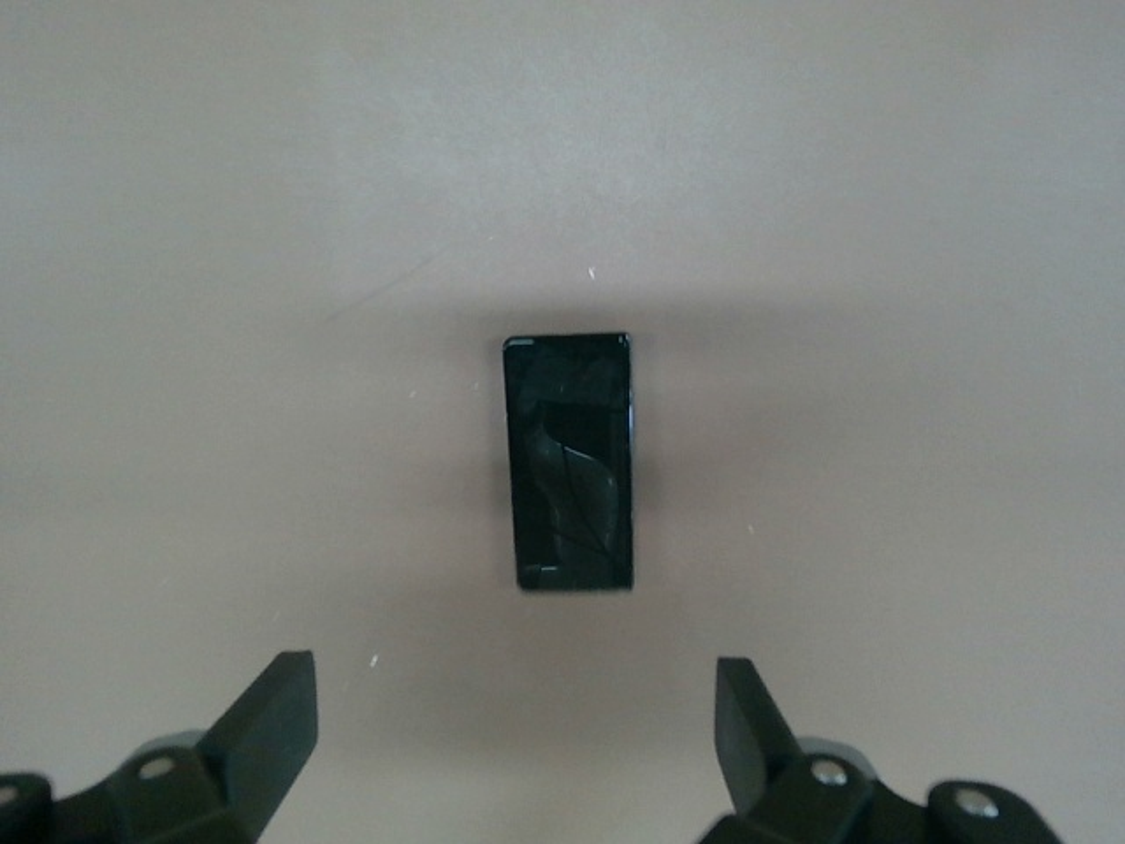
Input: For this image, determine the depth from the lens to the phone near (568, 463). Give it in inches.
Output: 15.5 inches
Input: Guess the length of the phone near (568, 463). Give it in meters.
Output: 0.156 meters
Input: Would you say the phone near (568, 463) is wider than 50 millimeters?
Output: yes
